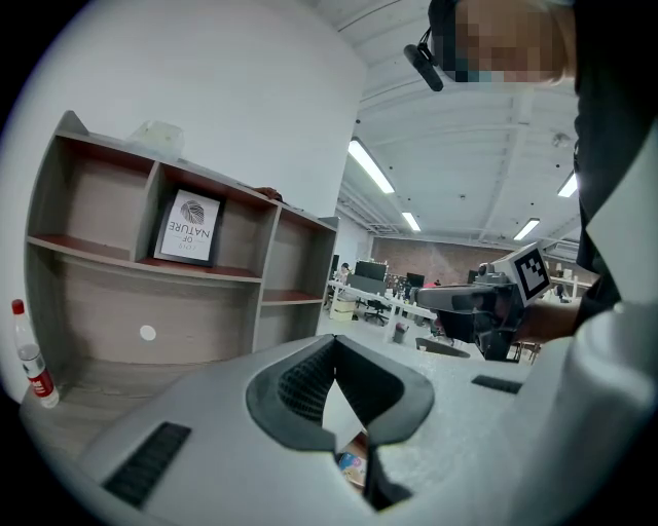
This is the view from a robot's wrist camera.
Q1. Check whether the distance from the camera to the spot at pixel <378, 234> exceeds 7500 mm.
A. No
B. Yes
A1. A.

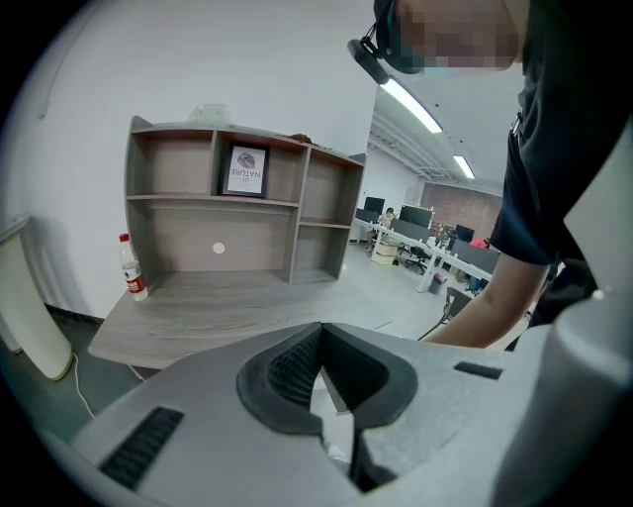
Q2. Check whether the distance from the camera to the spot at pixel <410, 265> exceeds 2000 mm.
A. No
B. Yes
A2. B.

